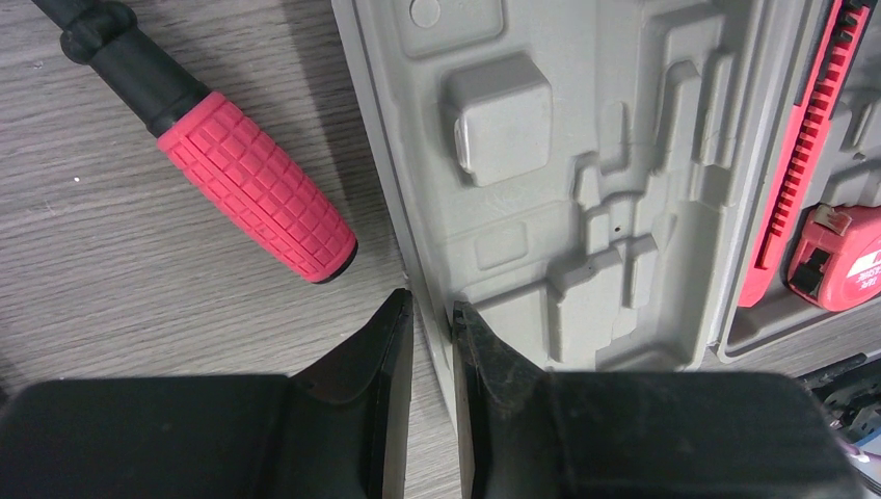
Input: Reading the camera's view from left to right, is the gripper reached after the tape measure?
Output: no
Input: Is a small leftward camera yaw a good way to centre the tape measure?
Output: no
